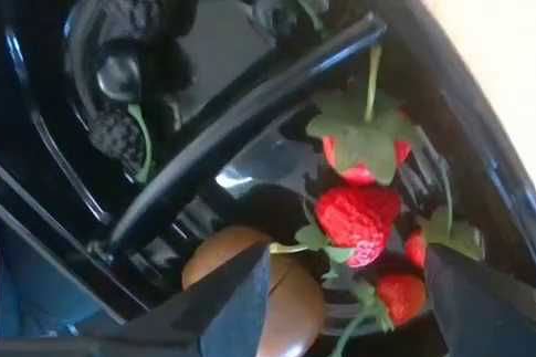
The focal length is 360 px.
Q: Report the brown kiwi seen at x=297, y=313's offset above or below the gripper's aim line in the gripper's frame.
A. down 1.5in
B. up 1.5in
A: A
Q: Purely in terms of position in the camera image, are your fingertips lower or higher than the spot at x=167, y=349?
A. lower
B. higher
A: B
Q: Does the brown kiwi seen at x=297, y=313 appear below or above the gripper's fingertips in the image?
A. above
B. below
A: B
